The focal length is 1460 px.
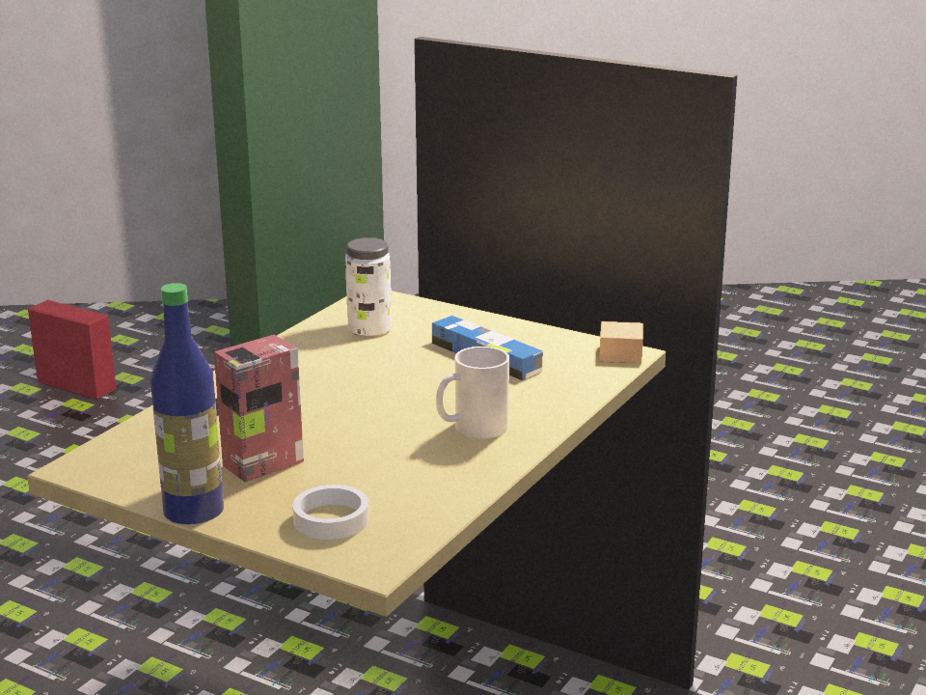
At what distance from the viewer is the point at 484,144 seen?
2.553 metres

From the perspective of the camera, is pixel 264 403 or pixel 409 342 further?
pixel 409 342

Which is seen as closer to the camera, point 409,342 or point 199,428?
point 199,428

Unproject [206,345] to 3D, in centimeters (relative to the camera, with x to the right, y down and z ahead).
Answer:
(-74.6, -0.7, 423.8)

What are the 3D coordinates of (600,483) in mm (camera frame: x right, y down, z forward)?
(253, 250, 2682)

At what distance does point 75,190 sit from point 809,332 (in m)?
2.239

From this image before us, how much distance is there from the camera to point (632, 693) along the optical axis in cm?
273.6

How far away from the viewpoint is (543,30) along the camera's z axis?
169.23 inches

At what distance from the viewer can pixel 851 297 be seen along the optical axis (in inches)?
179.43

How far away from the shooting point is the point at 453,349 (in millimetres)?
2287

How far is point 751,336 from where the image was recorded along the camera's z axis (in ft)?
14.047

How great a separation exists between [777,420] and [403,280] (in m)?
1.349

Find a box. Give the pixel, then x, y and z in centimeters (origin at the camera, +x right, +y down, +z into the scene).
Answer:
[621,342], at (24.4, -0.8, 223.6)

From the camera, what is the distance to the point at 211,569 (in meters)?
3.137

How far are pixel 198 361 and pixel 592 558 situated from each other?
47.75 inches

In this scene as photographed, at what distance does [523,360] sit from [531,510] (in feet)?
2.218

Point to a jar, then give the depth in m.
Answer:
[368,287], 2.305 m

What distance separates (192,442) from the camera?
5.798ft

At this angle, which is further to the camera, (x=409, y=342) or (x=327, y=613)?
(x=327, y=613)
